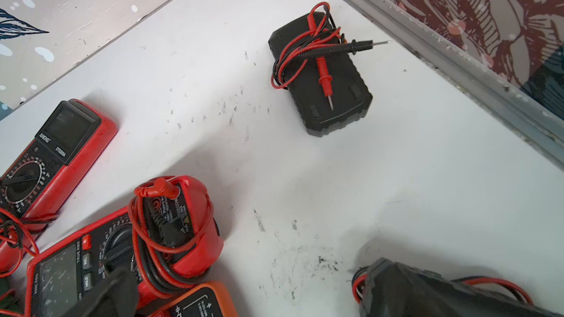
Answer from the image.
### Are the gripper fingertips closer than 20cm to the red multimeter located at (14,212)? True or false?
false

